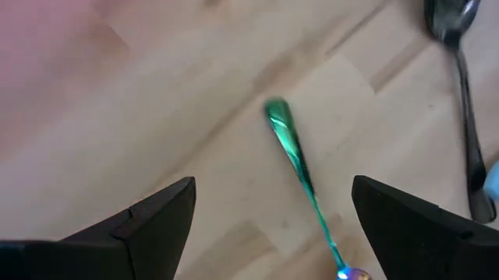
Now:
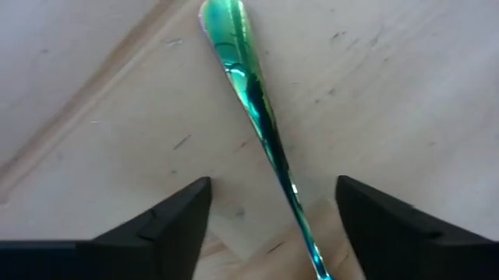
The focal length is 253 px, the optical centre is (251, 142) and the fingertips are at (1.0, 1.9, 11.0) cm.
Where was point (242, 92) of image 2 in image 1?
[284, 141]
